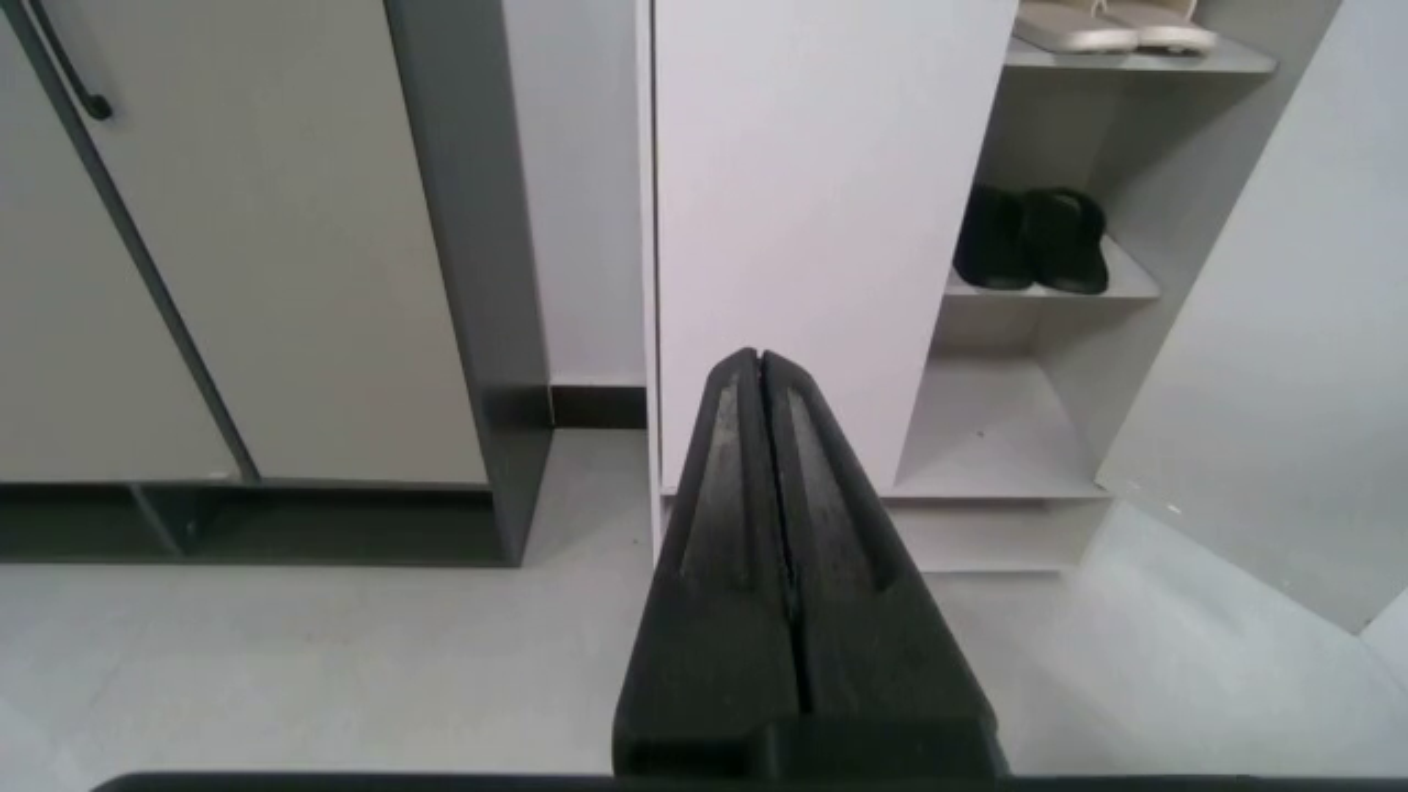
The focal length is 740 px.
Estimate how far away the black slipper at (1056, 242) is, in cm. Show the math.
Real span: about 7.2 cm
Opposite edges: (1021, 242), (1098, 242)
Span in pixels = 1098 - 1021 = 77 px
Depth = focal length * real span / span in pixels = 740 * 7.2 / 77 = 69.2 cm
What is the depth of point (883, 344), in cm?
62.9
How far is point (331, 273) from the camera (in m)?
0.59
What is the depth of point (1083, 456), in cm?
77.2
